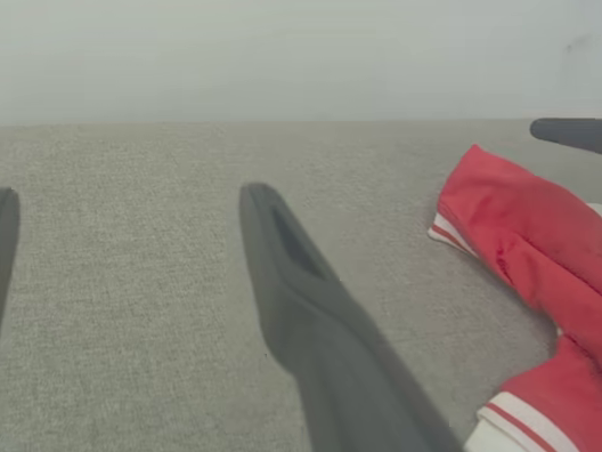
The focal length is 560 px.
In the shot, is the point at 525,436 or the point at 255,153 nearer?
the point at 525,436

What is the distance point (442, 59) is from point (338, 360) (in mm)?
719

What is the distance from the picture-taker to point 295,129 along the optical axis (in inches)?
18.29

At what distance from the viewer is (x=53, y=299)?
24.7cm

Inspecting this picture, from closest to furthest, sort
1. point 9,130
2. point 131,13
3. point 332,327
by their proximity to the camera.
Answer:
point 332,327, point 9,130, point 131,13

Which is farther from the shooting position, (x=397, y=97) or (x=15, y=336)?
(x=397, y=97)

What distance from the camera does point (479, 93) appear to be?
0.80 m

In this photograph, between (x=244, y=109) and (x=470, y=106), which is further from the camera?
(x=470, y=106)

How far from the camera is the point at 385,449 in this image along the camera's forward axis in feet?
0.22

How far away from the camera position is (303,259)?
0.296 feet

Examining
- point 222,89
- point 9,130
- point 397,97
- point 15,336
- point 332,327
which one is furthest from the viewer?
point 397,97

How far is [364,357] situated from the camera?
0.08m

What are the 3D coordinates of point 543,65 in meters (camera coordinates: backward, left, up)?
(-0.818, -0.315, 0.216)

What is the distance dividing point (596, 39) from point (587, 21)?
0.129 ft

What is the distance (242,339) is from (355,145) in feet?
0.78

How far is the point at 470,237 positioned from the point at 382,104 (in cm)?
42.4

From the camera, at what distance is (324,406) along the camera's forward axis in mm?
76

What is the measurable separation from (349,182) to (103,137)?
17.7 cm

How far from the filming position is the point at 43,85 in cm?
53.1

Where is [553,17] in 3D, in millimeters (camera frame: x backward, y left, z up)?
(-772, -313, 265)

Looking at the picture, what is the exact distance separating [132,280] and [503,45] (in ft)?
2.13

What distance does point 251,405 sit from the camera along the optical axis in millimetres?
238

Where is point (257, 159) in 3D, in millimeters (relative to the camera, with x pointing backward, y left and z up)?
(-402, 31, 48)
